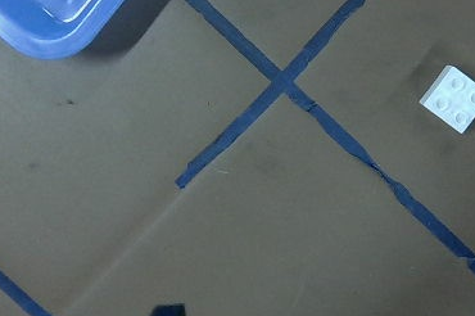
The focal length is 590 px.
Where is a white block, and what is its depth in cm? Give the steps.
Position in the image: (456, 98)
Edge pixels: (440, 118), (470, 78)
Size in the image = sqrt((470 - 440)^2 + (118 - 78)^2) = 50 px
Physical size: about 3.2 cm
Distance = focal length * physical size / size in the image = 590 * 3.2 / 50 = 37.8 cm
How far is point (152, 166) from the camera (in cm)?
40.4
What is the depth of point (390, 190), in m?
0.404
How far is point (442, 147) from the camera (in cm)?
40.1
